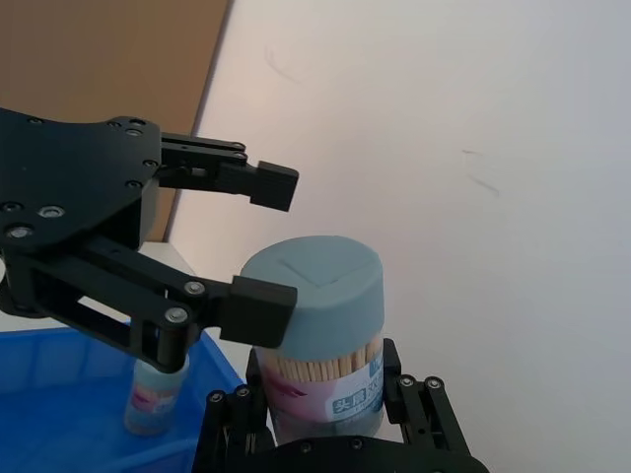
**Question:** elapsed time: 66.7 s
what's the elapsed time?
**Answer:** The elapsed time is 66.7 s.

**Question:** What's the camera depth reading for the spot at pixel (105,236)?
**Answer:** 10.8 centimetres

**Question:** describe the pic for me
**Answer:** Two black grippers are near a toothpick container with a light blue lid, one of them holding it, with a similar container in a blue bin at the left and a pale wall behind.

**Question:** Work out how far the tub at pixel (316,295) is from the spot at pixel (372,15).
**Answer:** 46.4 centimetres

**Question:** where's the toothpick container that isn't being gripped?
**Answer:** in the blue plastic bin

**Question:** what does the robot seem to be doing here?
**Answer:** It looks like one gripper is holding up a toothpick container while another gripper is close by, maybe for a handover.

**Question:** Depth of the spot at pixel (413,63) from the viewer?
**Answer:** 42.4 centimetres

**Question:** Compute the depth difference, the spot at pixel (607,440) minus the tub at pixel (316,295).
**Answer:** 17.3 centimetres

